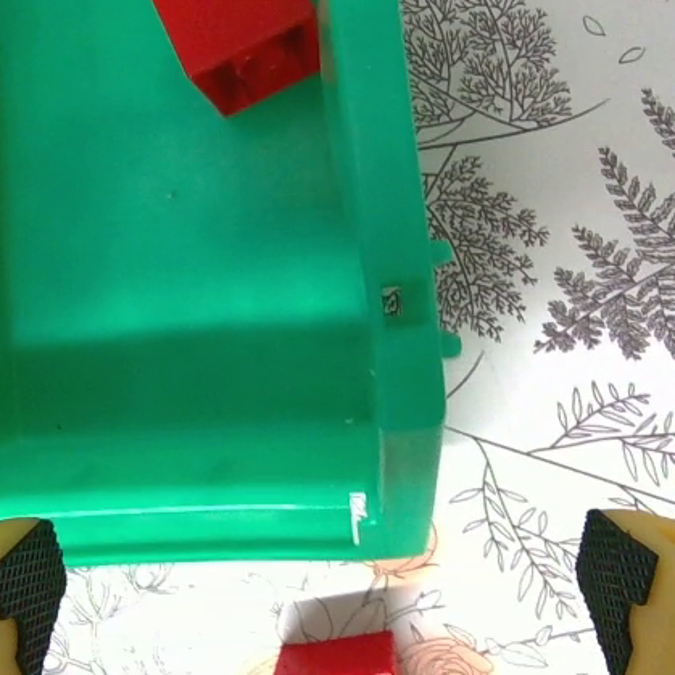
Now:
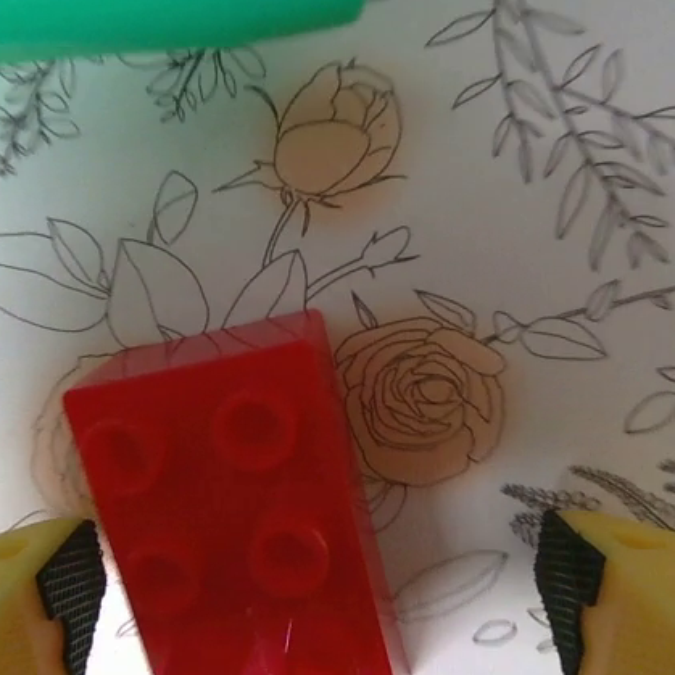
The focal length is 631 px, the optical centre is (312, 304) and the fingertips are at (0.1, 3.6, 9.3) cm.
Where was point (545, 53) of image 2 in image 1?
[508, 510]
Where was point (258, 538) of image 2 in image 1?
out of view
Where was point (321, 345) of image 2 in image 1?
[393, 650]
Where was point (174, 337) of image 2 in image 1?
[313, 641]
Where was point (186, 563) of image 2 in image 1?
out of view
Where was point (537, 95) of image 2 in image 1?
[505, 529]
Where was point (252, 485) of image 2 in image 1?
out of view
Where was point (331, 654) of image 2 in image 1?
out of view
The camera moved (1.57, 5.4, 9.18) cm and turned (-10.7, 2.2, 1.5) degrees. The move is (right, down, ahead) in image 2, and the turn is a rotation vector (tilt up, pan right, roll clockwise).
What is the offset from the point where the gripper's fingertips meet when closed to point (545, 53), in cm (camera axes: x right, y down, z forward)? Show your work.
Match in image 1: (508, 510)
Lens distortion: small
Corrected for the turn = (508, 510) rotated by (10.7, -2.2, -1.5) degrees = (478, 380)
Disparity in y = 380 − 53 = 327 px
Pixels from centre = 380 − 304 = 76 px
Depth = (focal length × move down − pixels from centre × move ahead) ÷ disparity = (631 × 5.4 − 76 × 9.18) ÷ 327 = (3407.4 − 697.68) ÷ 327 = 2709.72 ÷ 327 = 8.3 cm
Right of the camera = (x − centre x) × depth ÷ focal length = (545 − 312) × 8.3 ÷ 631 = 3.1 cm
Down from the camera = (y − centre y) × depth ÷ focal length = (53 − 304) × 8.3 ÷ 631 = -3.3 cm
Offset = (right, down, depth) − fingertips = (3.1, -3.3, 8.3) − (0.1, 3.6, 9.3) = (3.0, -6.9, -1.0) cm
If I closed now, would that point be between the fingertips? no
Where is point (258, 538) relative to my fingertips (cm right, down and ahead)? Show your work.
Match in image 1: out of view, so can't triangulate
Depth ≈ 7.6 cm
Right of the camera = (x − centre x) × depth ÷ focal length = (258 − 312) × 7.6 ÷ 631 = -0.7 cm
Down from the camera = (y − centre y) × depth ÷ focal length = (538 − 304) × 7.6 ÷ 631 = 2.8 cm
Offset = (right, down, depth) − fingertips = (-0.7, 2.8, 7.6) − (0.1, 3.6, 9.3) = (-0.8, -0.8, -1.7) cm
If I closed now, would that point be between the fingertips? maybe
